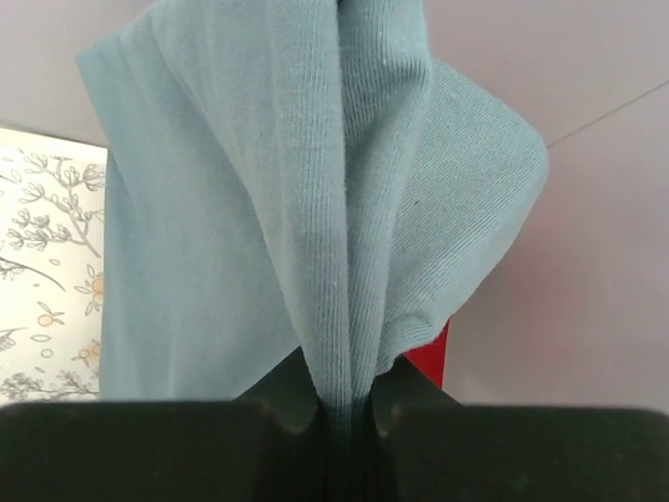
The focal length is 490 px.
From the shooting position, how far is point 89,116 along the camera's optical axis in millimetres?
365

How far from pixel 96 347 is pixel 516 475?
14.80 inches

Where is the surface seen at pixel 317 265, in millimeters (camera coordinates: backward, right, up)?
(-80, -3, -2)

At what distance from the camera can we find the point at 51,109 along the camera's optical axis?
35.8cm

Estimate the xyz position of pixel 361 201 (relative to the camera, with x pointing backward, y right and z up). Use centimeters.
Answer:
(-8.8, 0.5, 0.9)

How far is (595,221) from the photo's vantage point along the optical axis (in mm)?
329

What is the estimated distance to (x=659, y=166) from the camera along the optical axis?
0.290 meters

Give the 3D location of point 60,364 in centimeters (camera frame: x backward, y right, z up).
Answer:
(-34.4, -19.0, -7.8)

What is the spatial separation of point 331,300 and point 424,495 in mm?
51

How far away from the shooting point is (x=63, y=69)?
0.315m

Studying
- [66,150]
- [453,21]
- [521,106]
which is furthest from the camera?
[66,150]

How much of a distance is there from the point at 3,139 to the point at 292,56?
14.75 inches

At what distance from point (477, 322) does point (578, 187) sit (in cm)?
14.5

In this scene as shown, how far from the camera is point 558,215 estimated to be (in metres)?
0.360

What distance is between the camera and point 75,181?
0.376 metres

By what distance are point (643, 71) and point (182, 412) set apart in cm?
33.1

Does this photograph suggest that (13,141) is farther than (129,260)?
Yes

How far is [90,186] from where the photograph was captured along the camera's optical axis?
37.9 centimetres

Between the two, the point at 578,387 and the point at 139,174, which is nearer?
the point at 139,174

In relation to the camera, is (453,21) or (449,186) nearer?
(449,186)

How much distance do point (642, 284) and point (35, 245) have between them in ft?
1.341

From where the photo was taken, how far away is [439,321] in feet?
0.338

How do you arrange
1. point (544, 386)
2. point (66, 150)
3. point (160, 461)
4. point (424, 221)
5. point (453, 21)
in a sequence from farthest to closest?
point (66, 150) → point (544, 386) → point (453, 21) → point (424, 221) → point (160, 461)
